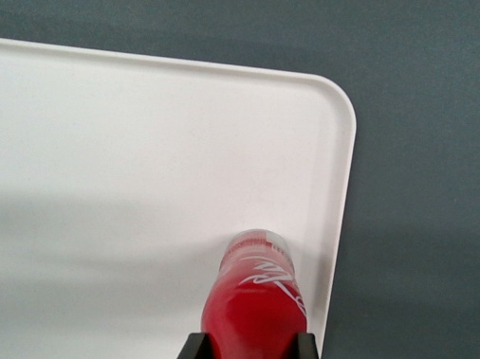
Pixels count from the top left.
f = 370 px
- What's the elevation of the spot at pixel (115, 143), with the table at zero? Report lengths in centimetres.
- 0.0 cm
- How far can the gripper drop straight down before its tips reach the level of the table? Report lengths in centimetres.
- 13.5 cm
